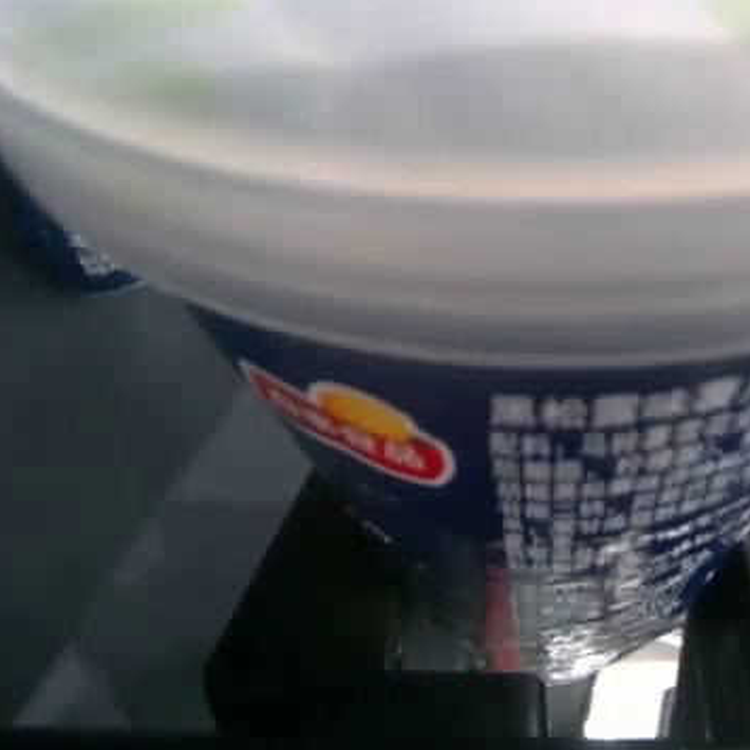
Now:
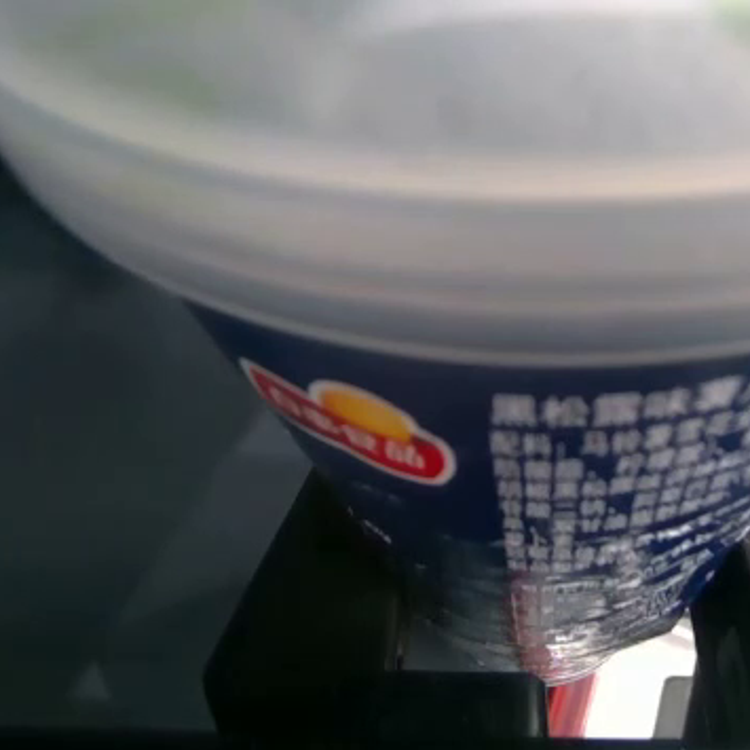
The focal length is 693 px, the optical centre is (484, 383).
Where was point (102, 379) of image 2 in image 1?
[75, 407]
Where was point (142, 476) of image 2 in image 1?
[115, 498]
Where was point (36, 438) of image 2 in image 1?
[13, 466]
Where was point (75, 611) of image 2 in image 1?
[50, 629]
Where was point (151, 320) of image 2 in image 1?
[122, 349]
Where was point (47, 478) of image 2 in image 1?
[23, 504]
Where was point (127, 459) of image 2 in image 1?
[101, 483]
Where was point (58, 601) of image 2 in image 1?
[34, 620]
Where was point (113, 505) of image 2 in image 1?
[87, 527]
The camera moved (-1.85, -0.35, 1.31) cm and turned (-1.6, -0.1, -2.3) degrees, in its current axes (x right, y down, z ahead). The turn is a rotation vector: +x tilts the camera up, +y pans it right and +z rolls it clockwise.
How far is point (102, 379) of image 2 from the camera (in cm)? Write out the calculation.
In image 1: (75, 407)
Lens distortion: small
Without the rotation = (75, 407) rotated by (1.6, 0.1, 2.3) degrees = (76, 371)
Shift in x = 76 - 102 = -26 px
Pixels from centre = 76 - 484 = -408 px
Depth = (focal length * move right - pixels from centre * move ahead) / shift = (693 * (-1.85) - (-408) * 1.31) / (-26) = (-1282.05 - (-534.48)) / (-26) = -747.57 / (-26) = 28.8 cm
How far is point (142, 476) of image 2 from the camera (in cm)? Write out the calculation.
In image 1: (115, 498)
Lens distortion: small
Without the rotation = (115, 498) rotated by (1.6, 0.1, 2.3) degrees = (114, 463)
Shift in x = 114 - 142 = -28 px
Pixels from centre = 114 - 484 = -370 px
Depth = (focal length * move right - pixels from centre * move ahead) / shift = (693 * (-1.85) - (-370) * 1.31) / (-28) = (-1282.05 - (-484.7)) / (-28) = -797.35 / (-28) = 28.5 cm
